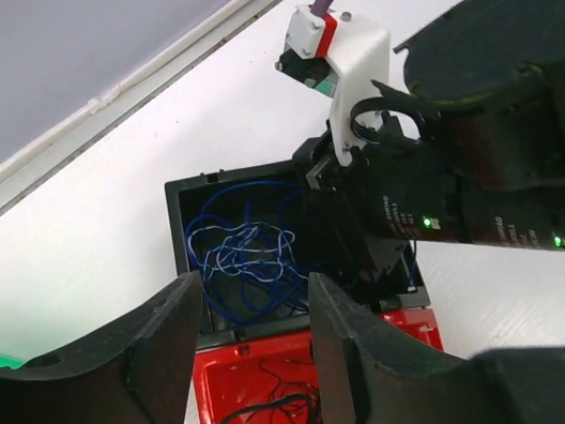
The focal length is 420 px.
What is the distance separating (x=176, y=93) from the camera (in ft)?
1.351

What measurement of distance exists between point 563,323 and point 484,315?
6.6 centimetres

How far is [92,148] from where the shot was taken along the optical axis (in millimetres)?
389

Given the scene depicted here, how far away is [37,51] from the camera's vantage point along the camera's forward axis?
0.339m

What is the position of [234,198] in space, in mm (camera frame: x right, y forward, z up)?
(-36, 314, 10)

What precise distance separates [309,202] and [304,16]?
0.359ft

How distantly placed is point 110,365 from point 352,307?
0.194 ft

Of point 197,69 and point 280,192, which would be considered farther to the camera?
point 197,69

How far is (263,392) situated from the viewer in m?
0.295

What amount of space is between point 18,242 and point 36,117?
0.117m

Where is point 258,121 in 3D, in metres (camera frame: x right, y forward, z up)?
(-0.023, 0.404, 0.086)

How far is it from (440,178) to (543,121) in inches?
2.75

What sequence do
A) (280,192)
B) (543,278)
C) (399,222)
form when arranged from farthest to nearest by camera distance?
1. (543,278)
2. (280,192)
3. (399,222)

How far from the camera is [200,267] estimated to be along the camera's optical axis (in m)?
0.292

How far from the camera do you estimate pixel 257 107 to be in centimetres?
40.9

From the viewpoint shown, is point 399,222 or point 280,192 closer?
point 399,222

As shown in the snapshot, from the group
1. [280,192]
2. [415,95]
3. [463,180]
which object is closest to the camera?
[415,95]

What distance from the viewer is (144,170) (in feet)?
1.255

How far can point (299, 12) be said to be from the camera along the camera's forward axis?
0.205 metres

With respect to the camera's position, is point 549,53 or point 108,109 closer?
point 549,53

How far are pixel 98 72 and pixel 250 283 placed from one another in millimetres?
253

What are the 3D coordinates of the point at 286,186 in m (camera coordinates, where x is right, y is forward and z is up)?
(0.003, 0.319, 0.019)

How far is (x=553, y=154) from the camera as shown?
154 mm
